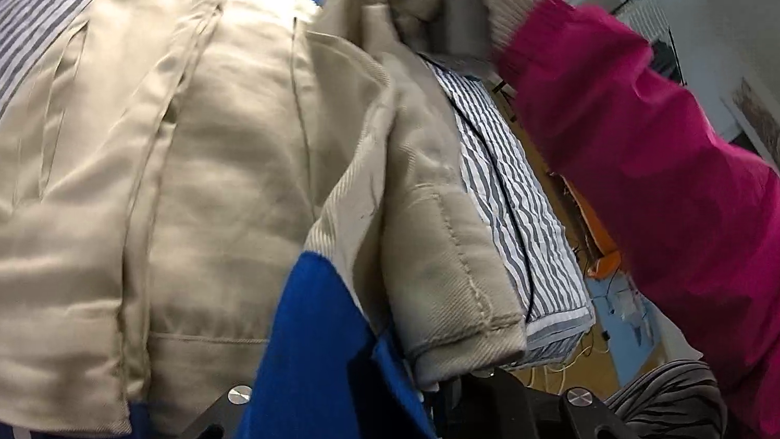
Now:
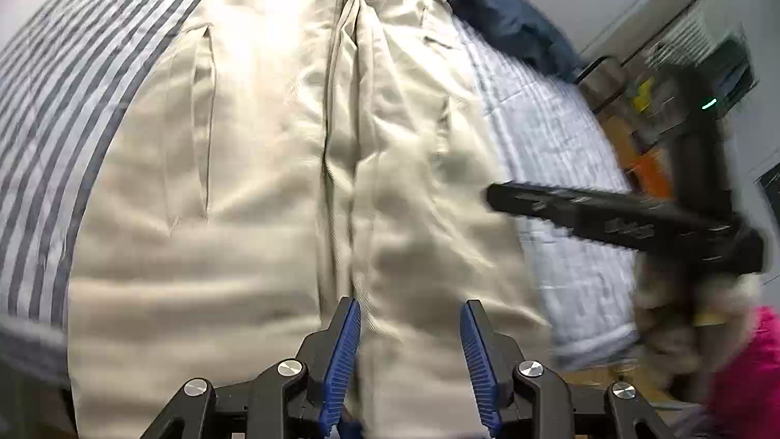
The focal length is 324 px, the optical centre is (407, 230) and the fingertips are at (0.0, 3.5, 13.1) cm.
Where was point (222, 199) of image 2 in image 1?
[57, 180]
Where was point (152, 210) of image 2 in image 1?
[4, 192]
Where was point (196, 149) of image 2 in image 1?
[46, 136]
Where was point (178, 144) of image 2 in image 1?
[32, 131]
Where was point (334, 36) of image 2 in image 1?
[201, 25]
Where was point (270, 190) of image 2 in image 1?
[94, 170]
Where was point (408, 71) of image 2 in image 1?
[269, 58]
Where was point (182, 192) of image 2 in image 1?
[27, 175]
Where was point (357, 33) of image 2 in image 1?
[225, 23]
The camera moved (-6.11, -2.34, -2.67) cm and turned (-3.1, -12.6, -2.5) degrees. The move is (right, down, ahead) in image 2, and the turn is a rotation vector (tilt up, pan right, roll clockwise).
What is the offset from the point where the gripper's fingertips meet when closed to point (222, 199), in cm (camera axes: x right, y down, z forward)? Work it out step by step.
In image 1: (57, 180)
Lens distortion: too large to triangulate
Estimated depth ~ 14.9 cm
Right of the camera ~ -9.7 cm
Down from the camera ~ -1.6 cm
From the fingertips = (right, down, depth) - fingertips = (-9.7, -1.6, 14.9) - (0.0, 3.5, 13.1) = (-9.7, -5.1, 1.8) cm
Between the fingers? no
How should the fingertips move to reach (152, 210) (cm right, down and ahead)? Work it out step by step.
In image 1: (4, 192)
Lens distortion: too large to triangulate
Estimated depth ~ 12.8 cm
Right of the camera ~ -13.1 cm
Down from the camera ~ -1.0 cm
From the fingertips = (right, down, depth) - fingertips = (-13.1, -1.0, 12.8) - (0.0, 3.5, 13.1) = (-13.1, -4.5, -0.3) cm
Between the fingers? no
